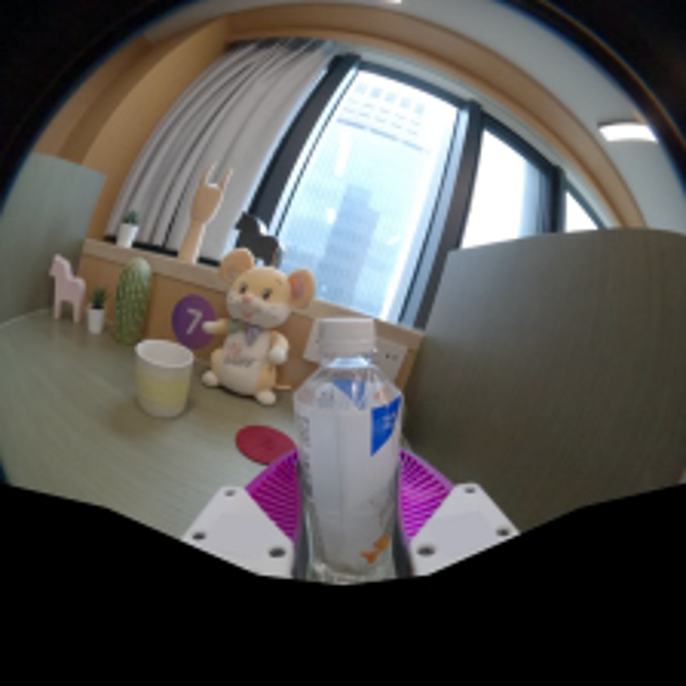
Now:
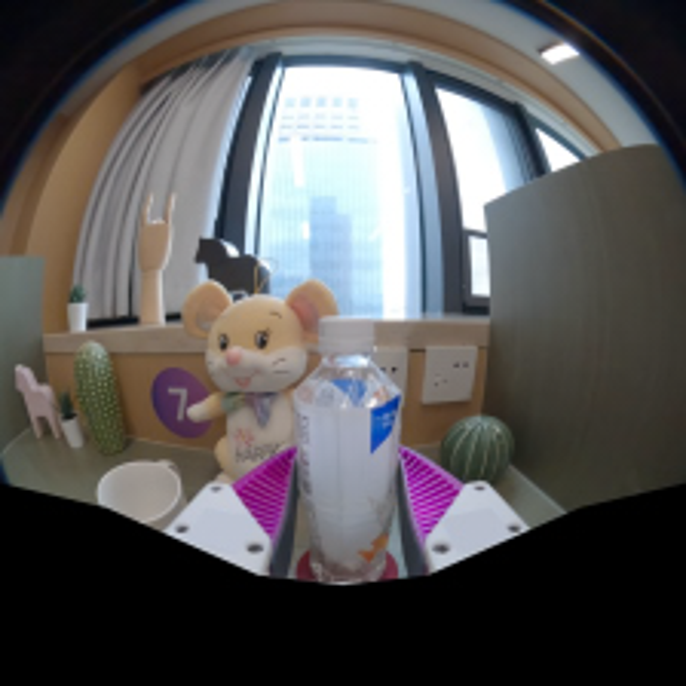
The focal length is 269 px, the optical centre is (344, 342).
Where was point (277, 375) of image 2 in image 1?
[268, 316]
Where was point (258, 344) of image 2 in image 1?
[263, 296]
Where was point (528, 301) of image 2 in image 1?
[447, 325]
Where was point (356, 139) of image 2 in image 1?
[395, 154]
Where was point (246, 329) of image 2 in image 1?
[259, 284]
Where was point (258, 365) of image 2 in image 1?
[259, 308]
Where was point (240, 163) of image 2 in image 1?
[289, 147]
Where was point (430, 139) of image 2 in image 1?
[458, 174]
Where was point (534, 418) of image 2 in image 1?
[427, 405]
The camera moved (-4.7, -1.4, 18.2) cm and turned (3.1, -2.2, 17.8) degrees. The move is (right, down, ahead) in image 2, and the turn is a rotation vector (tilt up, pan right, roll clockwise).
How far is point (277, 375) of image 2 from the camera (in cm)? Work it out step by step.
In image 1: (268, 316)
Lens distortion: small
Without the rotation = (268, 316) rotated by (-3.1, 2.2, -17.8) degrees = (277, 353)
Shift in y = 353 - 375 = -22 px
Pixels from centre = 353 - 342 = 11 px
Depth = (focal length × move down - pixels from centre × move ahead) / shift = (269 × (-1.4) - 11 × 18.2) / (-22) = (-376.6 - 200.2) / (-22) = -576.8 / (-22) = 26.2 cm
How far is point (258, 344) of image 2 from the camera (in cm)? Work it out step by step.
In image 1: (263, 296)
Lens distortion: small
Without the rotation = (263, 296) rotated by (-3.1, 2.2, -17.8) degrees = (267, 336)
Shift in x = 267 - 258 = 9 px, too small to triangulate
Depth ≈ 26.7 cm
